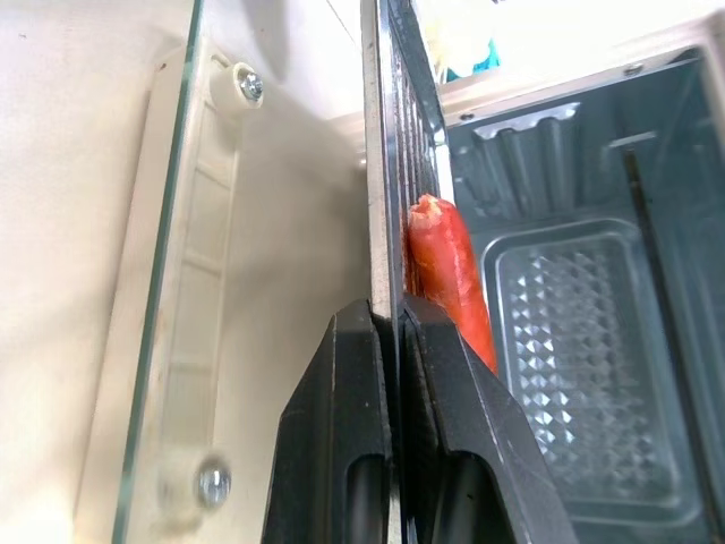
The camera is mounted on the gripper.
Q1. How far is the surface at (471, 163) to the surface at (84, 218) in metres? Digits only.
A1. 0.24

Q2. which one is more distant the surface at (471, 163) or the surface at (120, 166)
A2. surface at (471, 163)

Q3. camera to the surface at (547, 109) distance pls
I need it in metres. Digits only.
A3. 0.25

